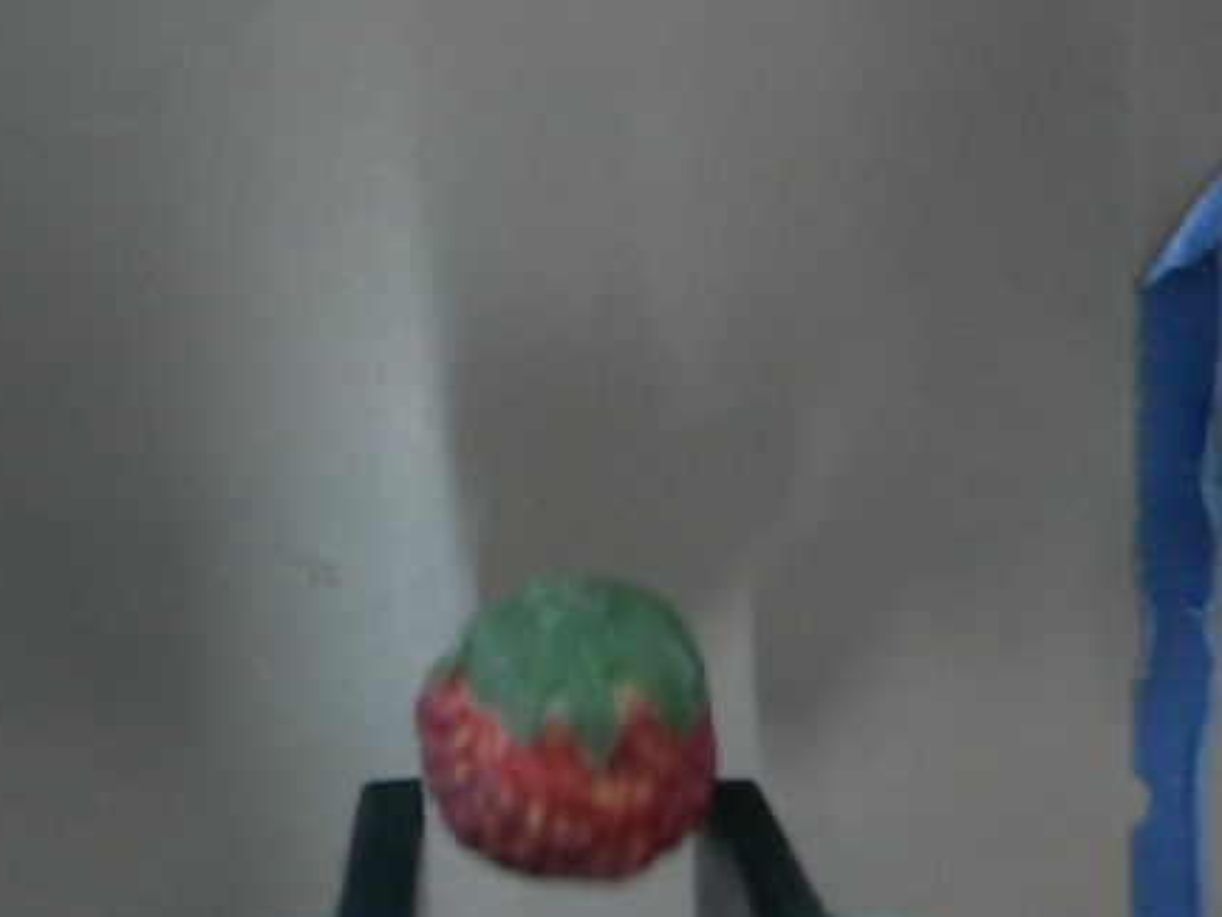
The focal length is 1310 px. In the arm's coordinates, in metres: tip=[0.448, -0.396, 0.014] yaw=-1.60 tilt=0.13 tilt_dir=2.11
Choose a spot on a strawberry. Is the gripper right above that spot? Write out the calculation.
Strawberry: at (564, 728)
Spot straight below the gripper: (565, 789)
Offset right in the picture: about 0.001 m
Offset up in the picture: about 0.023 m
Picture right, in the arm's axes = (cos(yaw), sin(yaw)) = (cos(-1.60), sin(-1.60)) = (-0.029, -1.000)
Picture up, in the arm's axes = (-sin(yaw), cos(yaw)) = (1.000, -0.029)
Move = offset right * picture right + offset up * picture up = 0.001 * (-0.029, -1.000) + 0.023 * (1.000, -0.029) = (0.023, -0.002) m
Goal = tip + move = (0.448, -0.396) + (0.023, -0.002) = (0.471, -0.398) m
Distance to move = sqrt(0.023^2 + (-0.002)^2) = 0.023 m
Lined up (within 0.02 m)? 0.023 >= 0.02, so no
